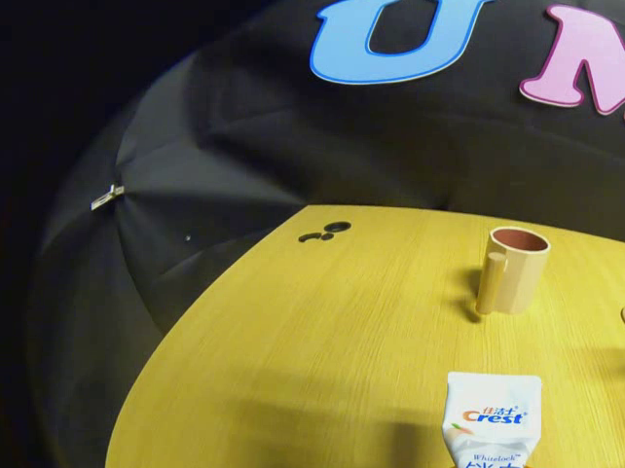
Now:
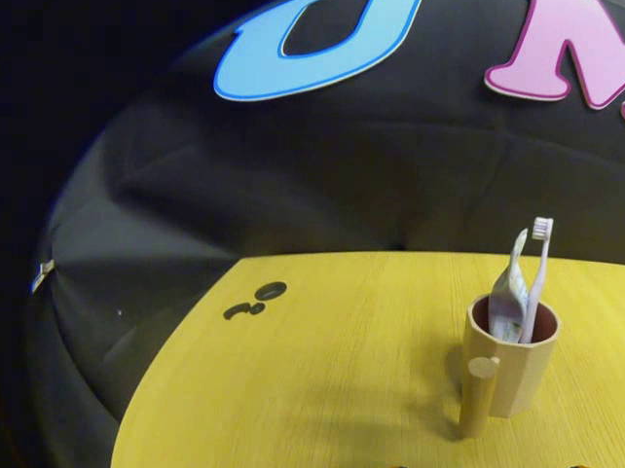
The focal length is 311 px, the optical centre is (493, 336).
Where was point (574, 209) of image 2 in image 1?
[583, 192]
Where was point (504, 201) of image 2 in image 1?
[527, 180]
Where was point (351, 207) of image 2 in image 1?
[409, 174]
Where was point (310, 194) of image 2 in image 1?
[377, 160]
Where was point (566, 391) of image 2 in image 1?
[555, 309]
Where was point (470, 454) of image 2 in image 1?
[480, 331]
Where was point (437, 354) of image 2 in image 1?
[465, 274]
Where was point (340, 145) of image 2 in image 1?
[407, 126]
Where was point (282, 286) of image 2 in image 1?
[347, 224]
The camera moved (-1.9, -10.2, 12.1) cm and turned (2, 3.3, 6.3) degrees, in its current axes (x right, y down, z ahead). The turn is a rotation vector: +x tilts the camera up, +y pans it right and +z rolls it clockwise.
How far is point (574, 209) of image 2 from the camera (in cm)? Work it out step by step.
Same point in image 1: (583, 192)
Lens distortion: too large to triangulate
Depth ≈ 46.8 cm
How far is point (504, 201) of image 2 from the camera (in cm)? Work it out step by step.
Same point in image 1: (527, 180)
Lens distortion: too large to triangulate
Depth ≈ 44.3 cm
